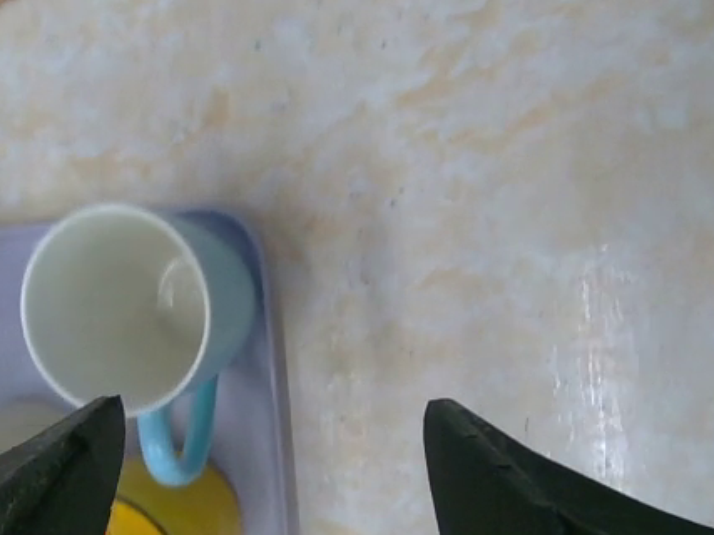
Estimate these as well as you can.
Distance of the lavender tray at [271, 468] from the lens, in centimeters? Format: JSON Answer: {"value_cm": 34.1}
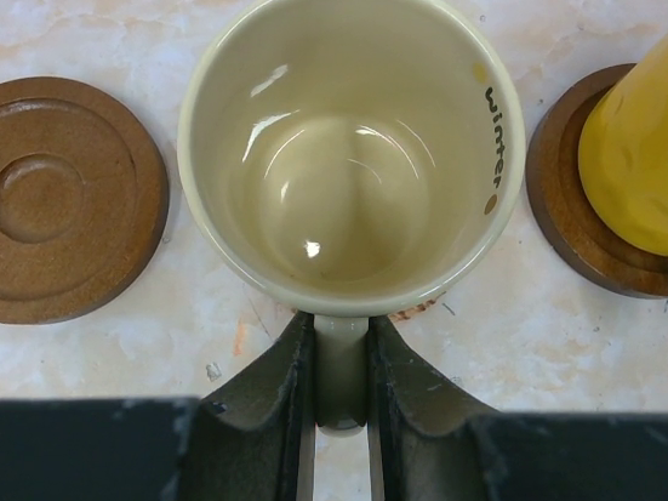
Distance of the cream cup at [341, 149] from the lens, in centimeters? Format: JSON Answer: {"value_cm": 14.1}
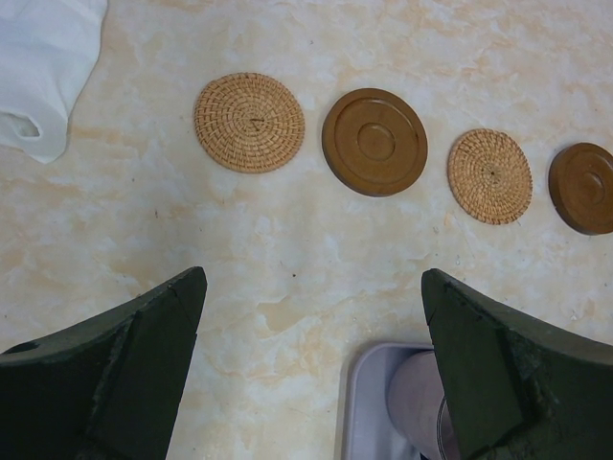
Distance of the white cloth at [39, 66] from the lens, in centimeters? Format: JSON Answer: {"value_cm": 28.4}
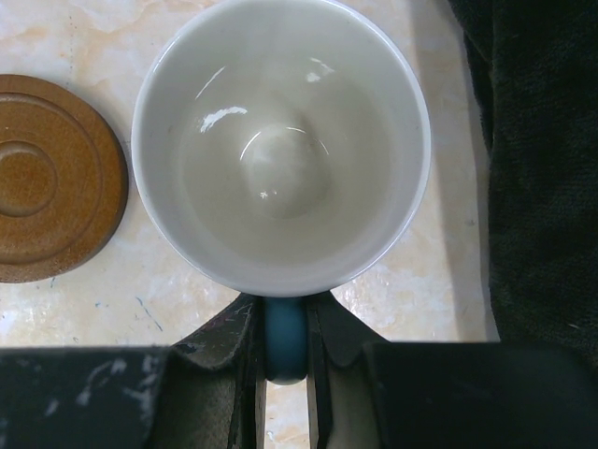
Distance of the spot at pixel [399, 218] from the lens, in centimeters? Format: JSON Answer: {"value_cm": 10.6}
